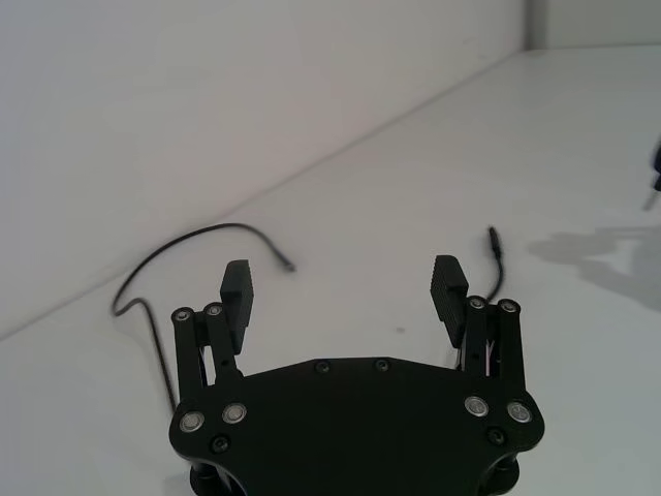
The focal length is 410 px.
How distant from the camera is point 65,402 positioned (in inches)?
14.24

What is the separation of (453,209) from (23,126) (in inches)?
17.66

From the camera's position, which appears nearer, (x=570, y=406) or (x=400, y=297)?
(x=570, y=406)

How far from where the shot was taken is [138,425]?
1.041 feet

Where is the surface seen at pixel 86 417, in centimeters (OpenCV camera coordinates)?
(-20.6, 14.3, 34.1)

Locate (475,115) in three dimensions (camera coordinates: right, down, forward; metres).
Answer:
(0.217, -0.200, 0.601)

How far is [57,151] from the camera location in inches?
17.02

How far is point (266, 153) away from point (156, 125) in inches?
6.04

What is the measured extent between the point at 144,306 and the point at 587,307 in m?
0.417

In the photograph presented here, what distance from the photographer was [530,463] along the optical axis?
0.714 feet

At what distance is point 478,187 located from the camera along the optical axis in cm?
44.6

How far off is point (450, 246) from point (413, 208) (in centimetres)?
8.5

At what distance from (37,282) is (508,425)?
538 millimetres

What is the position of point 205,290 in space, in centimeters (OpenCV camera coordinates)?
(-13.4, 4.4, 43.7)

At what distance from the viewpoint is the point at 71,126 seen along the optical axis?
1.412 ft

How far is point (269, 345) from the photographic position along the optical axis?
34.5 cm

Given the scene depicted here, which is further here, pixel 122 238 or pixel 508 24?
pixel 508 24

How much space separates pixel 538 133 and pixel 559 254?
0.230 m

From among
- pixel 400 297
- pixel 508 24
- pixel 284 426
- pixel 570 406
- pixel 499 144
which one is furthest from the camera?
pixel 508 24

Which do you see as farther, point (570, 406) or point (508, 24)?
point (508, 24)

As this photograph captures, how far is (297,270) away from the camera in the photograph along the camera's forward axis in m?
0.418

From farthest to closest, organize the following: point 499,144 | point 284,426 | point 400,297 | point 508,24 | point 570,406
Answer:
point 508,24 > point 499,144 > point 400,297 > point 570,406 > point 284,426

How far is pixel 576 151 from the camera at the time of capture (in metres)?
0.439
